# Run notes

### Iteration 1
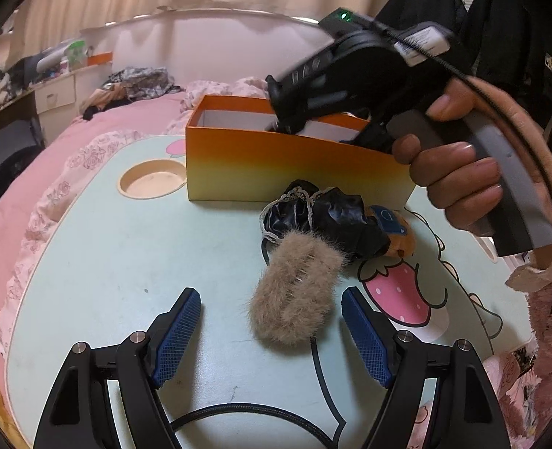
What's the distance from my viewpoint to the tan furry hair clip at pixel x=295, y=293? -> approximately 0.096 meters
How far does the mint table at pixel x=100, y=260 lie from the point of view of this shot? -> approximately 0.121 meters
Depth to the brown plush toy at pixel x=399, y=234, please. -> approximately 0.157 meters

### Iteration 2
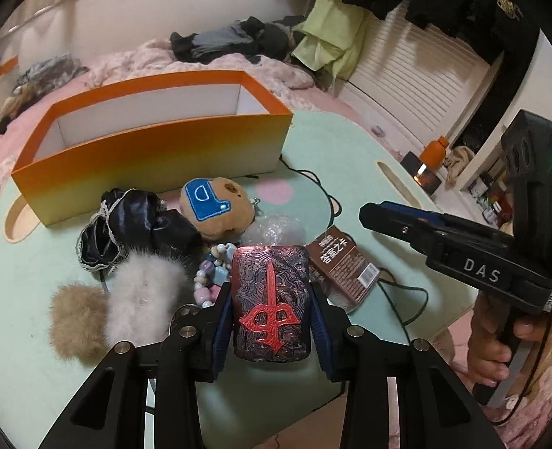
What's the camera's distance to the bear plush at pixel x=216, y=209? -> approximately 0.139 meters
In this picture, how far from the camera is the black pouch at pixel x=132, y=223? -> approximately 0.107 meters
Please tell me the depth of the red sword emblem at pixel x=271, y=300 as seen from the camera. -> approximately 0.095 meters
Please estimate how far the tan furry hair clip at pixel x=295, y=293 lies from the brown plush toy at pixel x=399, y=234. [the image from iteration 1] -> approximately 0.109 meters
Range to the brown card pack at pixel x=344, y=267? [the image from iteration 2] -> approximately 0.149 meters

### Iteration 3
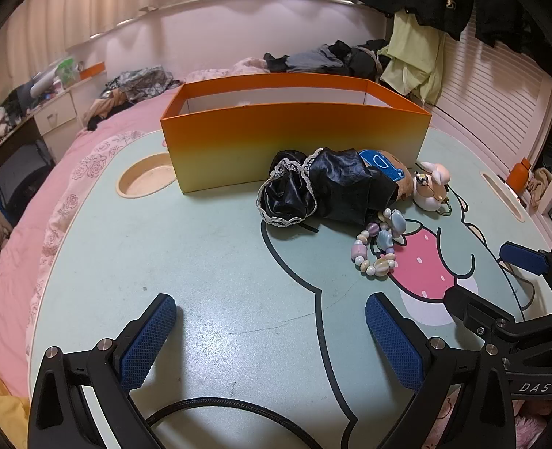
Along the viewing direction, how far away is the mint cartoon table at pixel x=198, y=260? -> approximately 0.131 meters
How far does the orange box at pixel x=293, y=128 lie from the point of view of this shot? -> approximately 0.152 meters
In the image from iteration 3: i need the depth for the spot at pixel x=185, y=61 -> approximately 1.019 meters
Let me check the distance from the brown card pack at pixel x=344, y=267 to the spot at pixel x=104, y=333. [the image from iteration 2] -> approximately 0.149 meters
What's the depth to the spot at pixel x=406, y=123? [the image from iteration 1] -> approximately 0.111 meters
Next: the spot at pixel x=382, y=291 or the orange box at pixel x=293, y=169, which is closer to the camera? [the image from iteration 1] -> the spot at pixel x=382, y=291
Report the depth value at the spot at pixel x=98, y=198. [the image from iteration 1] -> approximately 0.165 meters
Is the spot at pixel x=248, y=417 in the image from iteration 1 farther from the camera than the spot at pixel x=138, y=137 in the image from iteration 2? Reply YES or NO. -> NO
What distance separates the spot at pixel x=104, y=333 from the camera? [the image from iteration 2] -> approximately 0.074 meters
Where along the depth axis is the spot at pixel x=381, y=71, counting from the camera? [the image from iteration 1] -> approximately 0.092 meters
